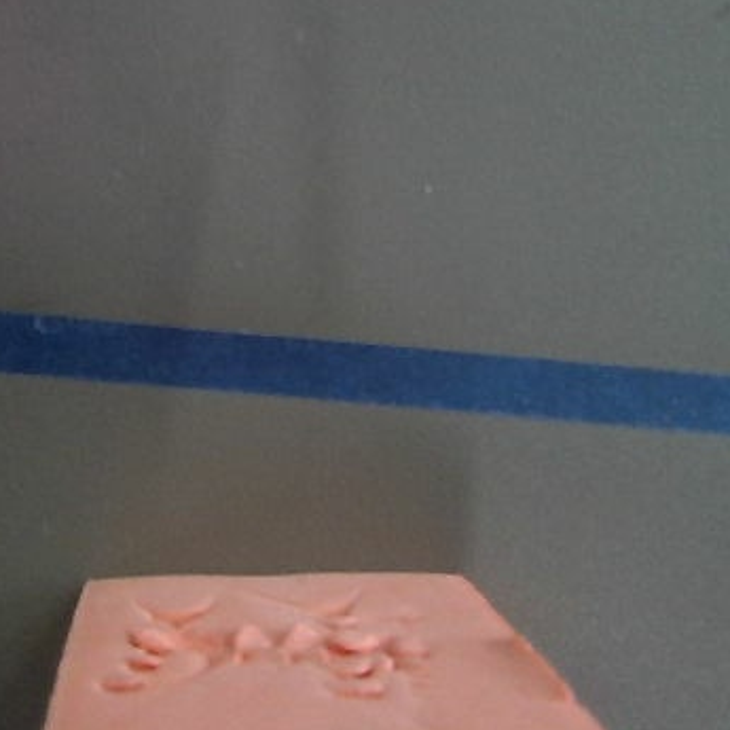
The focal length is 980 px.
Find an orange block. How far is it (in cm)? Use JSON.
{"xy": [322, 684], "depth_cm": 11.9}
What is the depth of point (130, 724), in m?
0.109
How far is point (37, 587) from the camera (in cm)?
16.1
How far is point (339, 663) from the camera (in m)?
0.126
